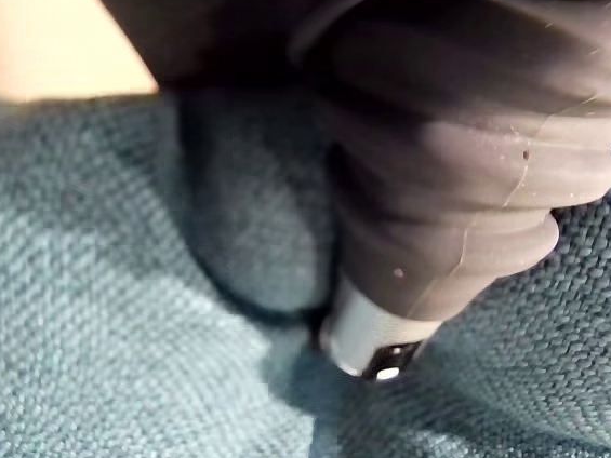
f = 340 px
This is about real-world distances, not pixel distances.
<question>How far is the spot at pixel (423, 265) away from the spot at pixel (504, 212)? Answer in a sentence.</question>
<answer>The actual distance between the spot at pixel (423, 265) and the spot at pixel (504, 212) is close to 0.017 metres.</answer>
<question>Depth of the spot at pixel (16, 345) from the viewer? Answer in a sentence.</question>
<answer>The distance between the lens and the spot at pixel (16, 345) is 0.074 metres.</answer>
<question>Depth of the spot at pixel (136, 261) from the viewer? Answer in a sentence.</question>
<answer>The distance between the camera and the spot at pixel (136, 261) comes out to 0.079 metres.</answer>
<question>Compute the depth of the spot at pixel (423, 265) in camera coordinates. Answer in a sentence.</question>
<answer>The estimated depth of the spot at pixel (423, 265) from the camera is 0.062 metres.</answer>
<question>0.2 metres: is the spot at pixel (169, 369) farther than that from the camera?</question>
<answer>No</answer>
